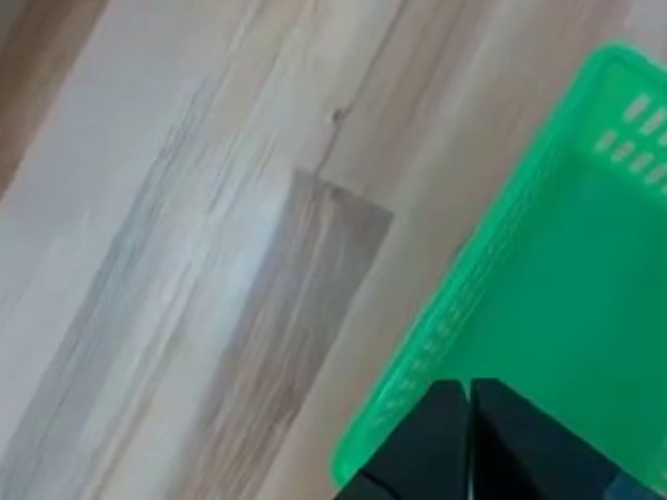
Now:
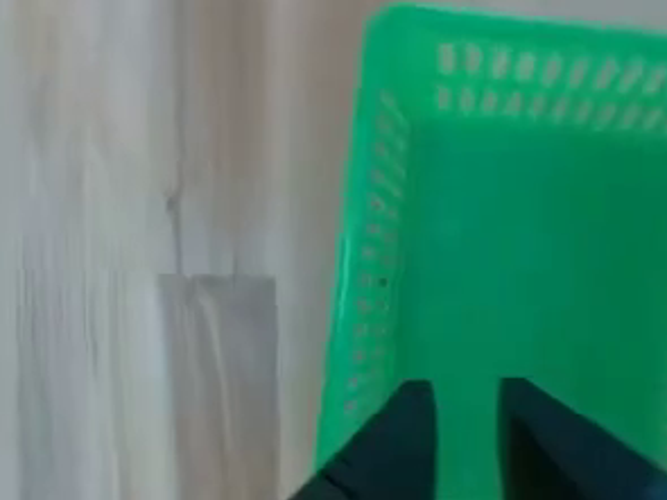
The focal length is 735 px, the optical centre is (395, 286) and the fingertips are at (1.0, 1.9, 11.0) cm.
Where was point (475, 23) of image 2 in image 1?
out of view
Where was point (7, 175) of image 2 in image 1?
[216, 26]
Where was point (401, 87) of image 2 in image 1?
[583, 115]
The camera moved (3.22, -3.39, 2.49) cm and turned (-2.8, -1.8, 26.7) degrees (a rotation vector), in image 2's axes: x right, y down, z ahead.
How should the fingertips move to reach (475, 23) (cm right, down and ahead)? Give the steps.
Match in image 1: out of view, so can't triangulate
Depth by eye ≈ 18.4 cm
Right of the camera = (x - centre x) × depth / focal length = (475 - 395) × 18.4 / 735 = 2.0 cm
Down from the camera = (y - centre y) × depth / focal length = (23 - 286) × 18.4 / 735 = -6.6 cm
From the fingertips = (right, down, depth) - fingertips = (2.0, -6.6, 18.4) - (1.0, 1.9, 11.0) = (1.0, -8.5, 7.4) cm
Between the fingers? no
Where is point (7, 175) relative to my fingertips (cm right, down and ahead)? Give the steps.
Match in image 1: (216, 26)
Lens distortion: small
Corrected for the turn = (216, 26) rotated by (2.8, 1.8, -26.7) degrees = (131, 93)
Disparity in x = 131 - 7 = 124 px
Pixels from centre = 131 - 395 = -264 px
Depth = (focal length × move right - pixels from centre × move ahead) / disparity = (735 × 3.22 - (-264) × 2.49) / 124 = (2366.7 - (-657.36)) / 124 = 3024.06 / 124 = 24.4 cm
Right of the camera = (x - centre x) × depth / focal length = (7 - 395) × 24.4 / 735 = -12.9 cm
Down from the camera = (y - centre y) × depth / focal length = (175 - 286) × 24.4 / 735 = -3.7 cm
From the fingertips = (right, down, depth) - fingertips = (-12.9, -3.7, 24.4) - (1.0, 1.9, 11.0) = (-13.9, -5.6, 13.4) cm
Between the fingers? no
